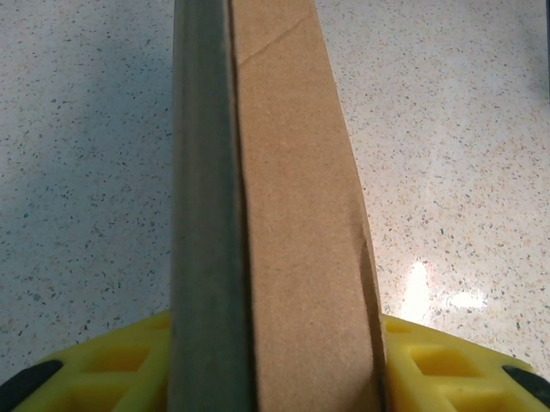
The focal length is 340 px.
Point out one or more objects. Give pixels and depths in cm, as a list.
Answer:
- box [292,215]: 7.7 cm

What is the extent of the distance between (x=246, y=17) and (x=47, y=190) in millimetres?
232

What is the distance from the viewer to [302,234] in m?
0.076

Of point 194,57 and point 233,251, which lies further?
point 194,57

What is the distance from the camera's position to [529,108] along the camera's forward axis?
35.5cm

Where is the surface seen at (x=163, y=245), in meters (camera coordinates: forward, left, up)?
(0.243, 0.081, -0.029)

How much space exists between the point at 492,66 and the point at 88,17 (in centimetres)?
44.5

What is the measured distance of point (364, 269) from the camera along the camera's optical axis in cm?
7.9

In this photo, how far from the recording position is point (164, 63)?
0.324 m

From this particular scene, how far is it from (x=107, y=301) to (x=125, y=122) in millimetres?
152

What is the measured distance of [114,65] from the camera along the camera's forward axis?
31.5 centimetres

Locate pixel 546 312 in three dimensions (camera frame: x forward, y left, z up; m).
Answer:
(0.252, -0.207, -0.081)

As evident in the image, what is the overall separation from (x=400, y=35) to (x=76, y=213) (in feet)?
1.261

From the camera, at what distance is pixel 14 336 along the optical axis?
0.205 meters

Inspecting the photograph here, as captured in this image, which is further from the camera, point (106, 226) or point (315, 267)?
point (106, 226)

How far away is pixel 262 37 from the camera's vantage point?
0.304 feet

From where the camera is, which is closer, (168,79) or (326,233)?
(326,233)

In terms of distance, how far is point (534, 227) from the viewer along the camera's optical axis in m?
0.287
